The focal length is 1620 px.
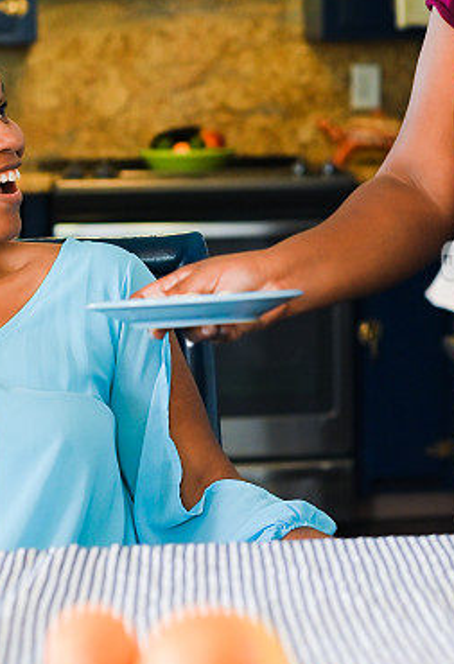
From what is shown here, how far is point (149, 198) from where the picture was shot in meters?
4.14

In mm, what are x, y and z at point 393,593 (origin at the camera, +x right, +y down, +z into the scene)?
(126, 196, 1229)

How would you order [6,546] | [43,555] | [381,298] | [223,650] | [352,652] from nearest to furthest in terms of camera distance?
[223,650], [352,652], [43,555], [6,546], [381,298]

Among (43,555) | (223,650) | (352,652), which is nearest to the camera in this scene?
(223,650)

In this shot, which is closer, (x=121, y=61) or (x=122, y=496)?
(x=122, y=496)

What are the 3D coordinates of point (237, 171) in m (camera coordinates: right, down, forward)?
(0.03, -0.46, 4.59)

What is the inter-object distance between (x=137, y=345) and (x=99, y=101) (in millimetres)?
3100

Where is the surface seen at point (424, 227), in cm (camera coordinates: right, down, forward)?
(21, -11, 173)

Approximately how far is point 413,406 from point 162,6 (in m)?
1.42

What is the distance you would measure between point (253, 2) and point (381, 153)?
0.67 metres

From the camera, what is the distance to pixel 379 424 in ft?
14.2

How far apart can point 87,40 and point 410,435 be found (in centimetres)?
150

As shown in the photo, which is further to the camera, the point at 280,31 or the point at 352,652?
the point at 280,31

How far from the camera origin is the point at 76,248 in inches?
70.9

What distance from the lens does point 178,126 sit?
15.7 ft

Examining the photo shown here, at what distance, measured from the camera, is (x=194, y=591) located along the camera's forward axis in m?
1.23

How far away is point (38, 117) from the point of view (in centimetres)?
472

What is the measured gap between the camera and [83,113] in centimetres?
474

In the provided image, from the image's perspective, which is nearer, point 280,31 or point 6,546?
point 6,546

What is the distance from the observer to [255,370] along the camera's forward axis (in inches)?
165

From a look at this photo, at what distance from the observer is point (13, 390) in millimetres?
1694

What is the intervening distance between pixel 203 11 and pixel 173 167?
0.63m

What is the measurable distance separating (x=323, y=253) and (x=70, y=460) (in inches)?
13.3
